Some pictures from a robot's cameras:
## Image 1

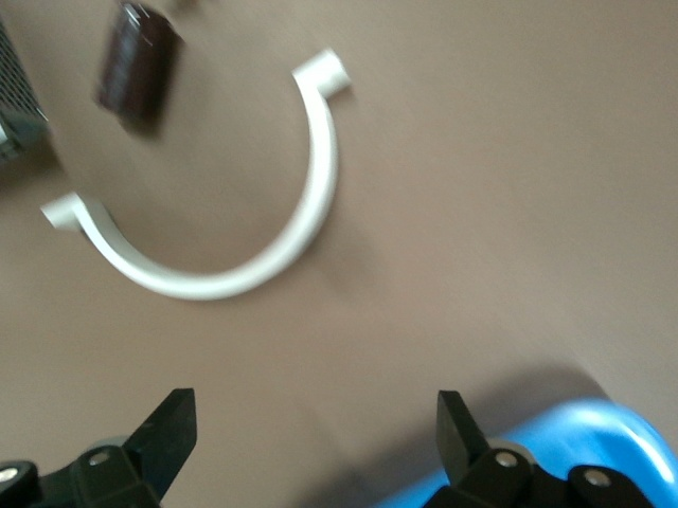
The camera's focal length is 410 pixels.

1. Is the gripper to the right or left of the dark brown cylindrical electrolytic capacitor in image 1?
Right
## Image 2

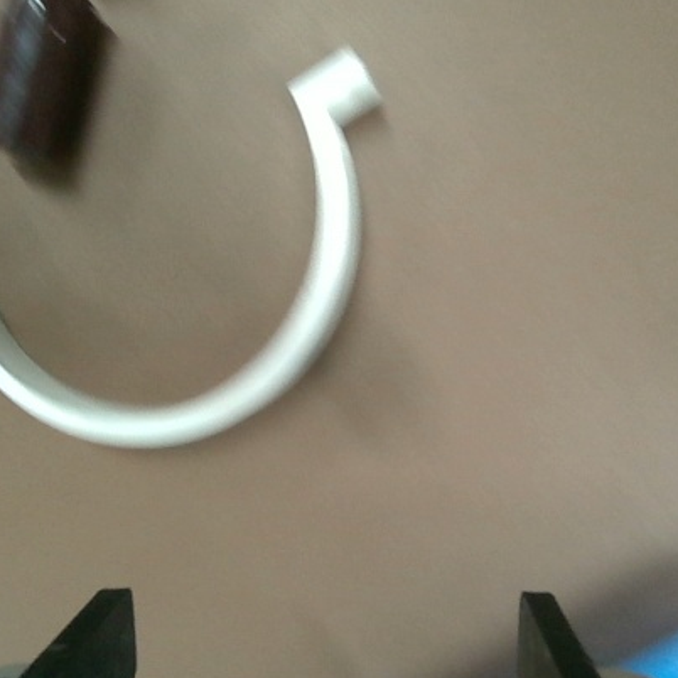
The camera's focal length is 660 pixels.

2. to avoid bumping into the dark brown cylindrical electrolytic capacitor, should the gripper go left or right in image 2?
Right
